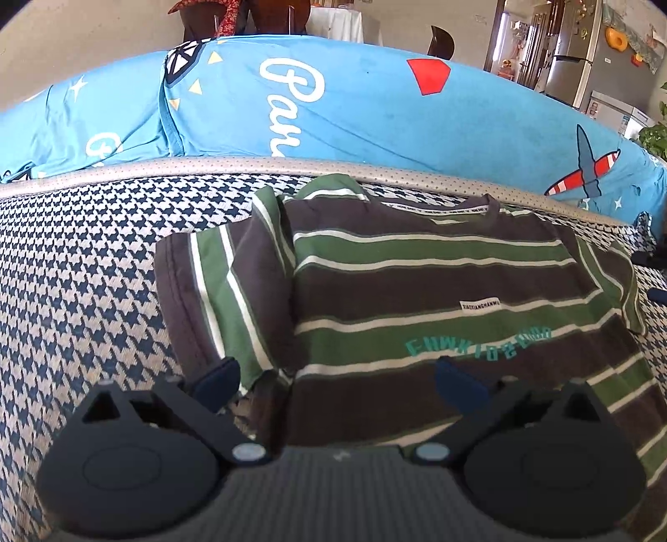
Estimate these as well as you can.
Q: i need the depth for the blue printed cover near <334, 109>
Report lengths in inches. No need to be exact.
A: Approx. 13in.
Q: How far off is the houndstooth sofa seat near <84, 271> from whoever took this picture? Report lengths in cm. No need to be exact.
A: Approx. 22cm.
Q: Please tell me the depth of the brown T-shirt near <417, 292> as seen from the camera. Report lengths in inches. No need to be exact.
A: Approx. 9in.
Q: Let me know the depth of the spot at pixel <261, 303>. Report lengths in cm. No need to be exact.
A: Approx. 20cm.
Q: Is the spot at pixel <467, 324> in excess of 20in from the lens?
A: No.
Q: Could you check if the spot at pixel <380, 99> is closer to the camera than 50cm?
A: Yes.
